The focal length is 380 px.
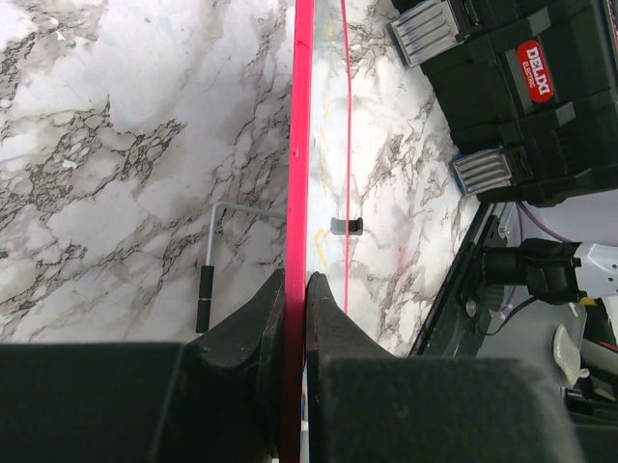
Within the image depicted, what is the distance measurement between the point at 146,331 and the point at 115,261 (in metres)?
0.055

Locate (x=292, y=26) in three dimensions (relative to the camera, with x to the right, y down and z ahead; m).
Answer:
(-0.020, -0.217, 0.388)

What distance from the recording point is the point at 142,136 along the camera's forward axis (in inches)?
11.08

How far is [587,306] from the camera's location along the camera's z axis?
1.025 m

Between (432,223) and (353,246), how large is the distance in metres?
0.173

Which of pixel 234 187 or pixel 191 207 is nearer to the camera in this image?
pixel 191 207

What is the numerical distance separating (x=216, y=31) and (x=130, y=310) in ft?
0.802

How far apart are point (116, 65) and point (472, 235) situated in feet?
1.805

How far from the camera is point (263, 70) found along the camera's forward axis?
359mm

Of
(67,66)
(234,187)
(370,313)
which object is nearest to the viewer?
(67,66)

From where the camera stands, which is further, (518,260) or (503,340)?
(503,340)

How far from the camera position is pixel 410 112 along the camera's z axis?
52.5 centimetres

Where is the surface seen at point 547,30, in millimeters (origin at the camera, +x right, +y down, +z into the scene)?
(273, -238, 432)

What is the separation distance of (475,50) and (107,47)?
1.361 ft

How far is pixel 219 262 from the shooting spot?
0.318 metres

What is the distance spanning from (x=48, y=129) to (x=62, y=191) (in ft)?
0.133

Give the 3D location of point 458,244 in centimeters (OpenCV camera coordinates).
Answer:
(23.0, 1.3, 59.1)

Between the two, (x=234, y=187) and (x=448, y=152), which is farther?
(x=448, y=152)

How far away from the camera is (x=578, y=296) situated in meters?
0.507

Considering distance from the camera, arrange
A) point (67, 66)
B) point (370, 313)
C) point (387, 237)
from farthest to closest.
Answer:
point (387, 237) → point (370, 313) → point (67, 66)

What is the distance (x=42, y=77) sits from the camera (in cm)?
24.2

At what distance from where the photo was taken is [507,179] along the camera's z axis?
0.558m

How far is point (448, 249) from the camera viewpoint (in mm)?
572
